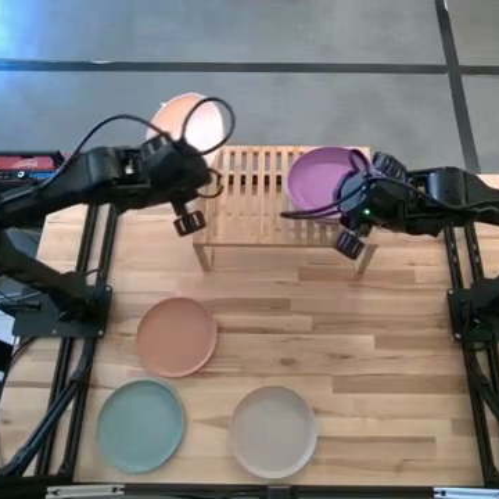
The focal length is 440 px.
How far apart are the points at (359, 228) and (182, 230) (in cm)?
31.0
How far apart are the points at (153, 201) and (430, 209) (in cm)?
40.8
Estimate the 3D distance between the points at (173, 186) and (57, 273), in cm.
37.3
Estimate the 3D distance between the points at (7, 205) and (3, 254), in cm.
12.0
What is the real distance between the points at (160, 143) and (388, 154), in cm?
38.8
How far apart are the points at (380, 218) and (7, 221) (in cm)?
53.3
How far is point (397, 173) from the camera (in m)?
0.738
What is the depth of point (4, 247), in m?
0.719
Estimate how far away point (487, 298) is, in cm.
89.0
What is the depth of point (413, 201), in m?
0.598
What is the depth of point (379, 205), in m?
0.601
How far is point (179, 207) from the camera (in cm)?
78.6
